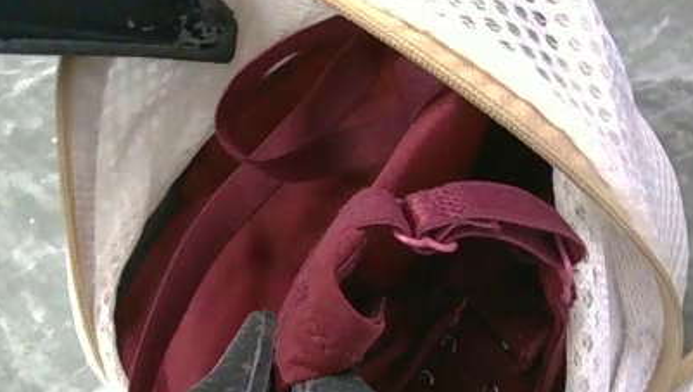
[request] Tell me which of the point at (559, 106) and the point at (239, 361) sits nearer to the lens.
[reply] The point at (239, 361).
[request] Out of the point at (441, 211) and the point at (253, 290), which one is the farther away?
[reply] The point at (253, 290).
[request] How far are the point at (253, 290) and the point at (441, 211) from each other (mm)? Roughly is fine. Spell it out.
[reply] Seventy-seven millimetres.
[request] Camera-to-point at (493, 9) range (mm)? Roughly is fine. Spell it out.
[reply] One hundred forty-eight millimetres.
